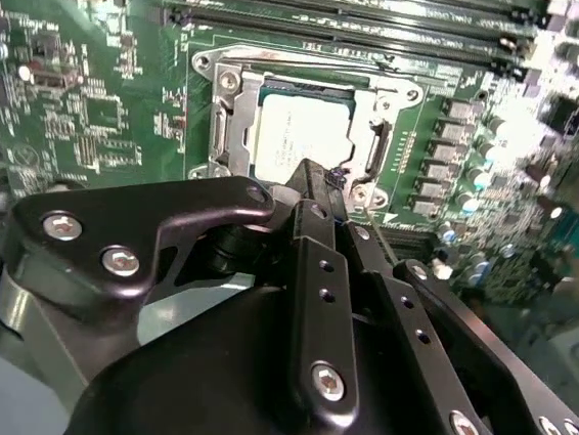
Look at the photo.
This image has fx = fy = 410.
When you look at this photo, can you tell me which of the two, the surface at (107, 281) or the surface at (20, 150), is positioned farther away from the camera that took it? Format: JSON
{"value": "surface at (20, 150)"}
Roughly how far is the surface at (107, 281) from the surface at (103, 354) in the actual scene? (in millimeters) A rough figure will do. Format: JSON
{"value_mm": 12}
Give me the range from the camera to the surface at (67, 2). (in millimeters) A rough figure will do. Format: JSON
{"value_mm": 159}
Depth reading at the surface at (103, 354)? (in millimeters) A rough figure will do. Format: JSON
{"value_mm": 66}
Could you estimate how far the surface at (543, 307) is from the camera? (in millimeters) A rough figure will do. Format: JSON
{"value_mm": 239}
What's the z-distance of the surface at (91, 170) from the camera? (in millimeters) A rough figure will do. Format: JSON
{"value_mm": 201}
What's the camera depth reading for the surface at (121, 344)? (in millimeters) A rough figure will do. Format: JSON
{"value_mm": 68}
